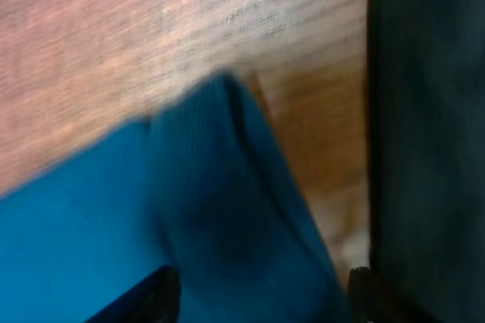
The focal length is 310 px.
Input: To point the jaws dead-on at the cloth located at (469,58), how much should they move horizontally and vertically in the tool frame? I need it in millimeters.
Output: right: 59 mm, then up: 64 mm
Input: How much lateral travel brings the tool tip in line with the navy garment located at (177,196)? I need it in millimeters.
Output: left: 29 mm
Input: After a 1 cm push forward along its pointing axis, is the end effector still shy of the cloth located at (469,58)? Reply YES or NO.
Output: YES
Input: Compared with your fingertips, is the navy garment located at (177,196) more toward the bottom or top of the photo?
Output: top
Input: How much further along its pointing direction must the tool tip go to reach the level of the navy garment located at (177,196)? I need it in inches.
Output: 0.8 in
